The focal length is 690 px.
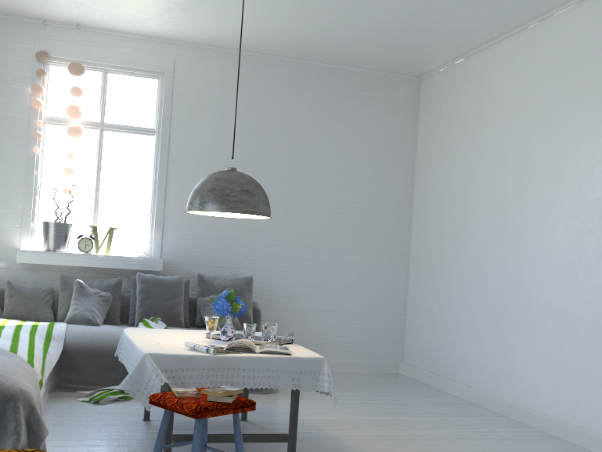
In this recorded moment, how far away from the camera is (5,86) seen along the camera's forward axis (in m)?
7.31

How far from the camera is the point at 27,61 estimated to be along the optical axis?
739 centimetres

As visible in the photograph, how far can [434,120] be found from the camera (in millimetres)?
8305

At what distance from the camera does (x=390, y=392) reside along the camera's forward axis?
7221mm

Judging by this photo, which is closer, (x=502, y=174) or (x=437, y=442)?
(x=437, y=442)

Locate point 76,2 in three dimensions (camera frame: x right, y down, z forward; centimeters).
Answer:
(-220, -218, 682)

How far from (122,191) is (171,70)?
1.47m

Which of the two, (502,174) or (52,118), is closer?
(502,174)

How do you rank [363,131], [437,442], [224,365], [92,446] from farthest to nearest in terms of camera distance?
[363,131] → [437,442] → [92,446] → [224,365]

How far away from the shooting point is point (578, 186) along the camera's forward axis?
5797mm

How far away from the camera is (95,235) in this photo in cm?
743

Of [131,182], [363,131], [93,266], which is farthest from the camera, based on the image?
[363,131]

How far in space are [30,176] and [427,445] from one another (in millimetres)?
4918

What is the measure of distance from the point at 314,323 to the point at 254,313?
0.97m

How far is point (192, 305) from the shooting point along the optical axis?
24.4ft

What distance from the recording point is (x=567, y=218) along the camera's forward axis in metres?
5.90

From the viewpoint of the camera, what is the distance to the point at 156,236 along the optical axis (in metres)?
7.73

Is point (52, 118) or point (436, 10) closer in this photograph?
point (436, 10)

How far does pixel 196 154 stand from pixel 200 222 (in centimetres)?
77

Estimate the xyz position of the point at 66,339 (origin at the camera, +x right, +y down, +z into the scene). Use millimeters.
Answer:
(-2112, 1024, 6187)

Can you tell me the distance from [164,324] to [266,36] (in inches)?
127

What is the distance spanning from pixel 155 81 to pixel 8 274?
265 centimetres

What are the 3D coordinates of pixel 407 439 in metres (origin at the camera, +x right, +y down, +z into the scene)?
(0.81, 1.63, 5.27)
